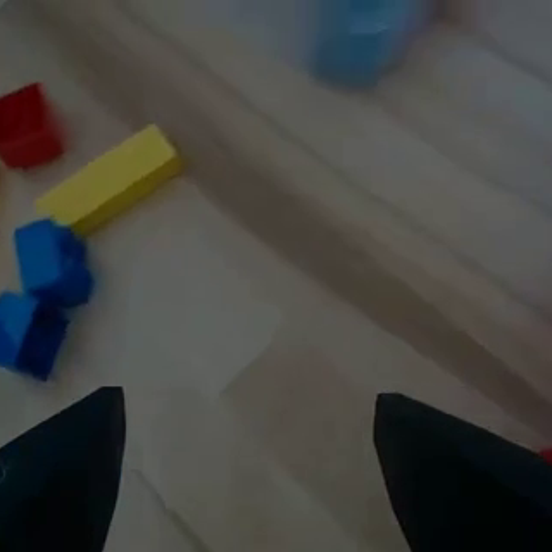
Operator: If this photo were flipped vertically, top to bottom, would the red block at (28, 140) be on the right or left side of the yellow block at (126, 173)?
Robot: left
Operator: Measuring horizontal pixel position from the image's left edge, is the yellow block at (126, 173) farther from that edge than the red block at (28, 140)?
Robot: yes
